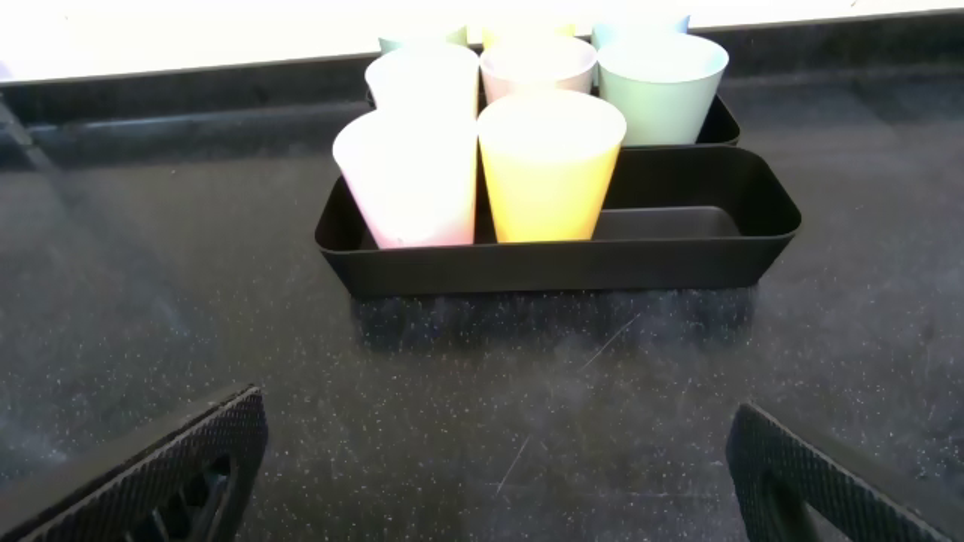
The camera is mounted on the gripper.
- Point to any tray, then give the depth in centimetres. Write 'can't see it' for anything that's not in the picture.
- x=686, y=226, 31.5 centimeters
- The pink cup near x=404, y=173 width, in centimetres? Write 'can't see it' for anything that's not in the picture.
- roughly 6.7 centimeters
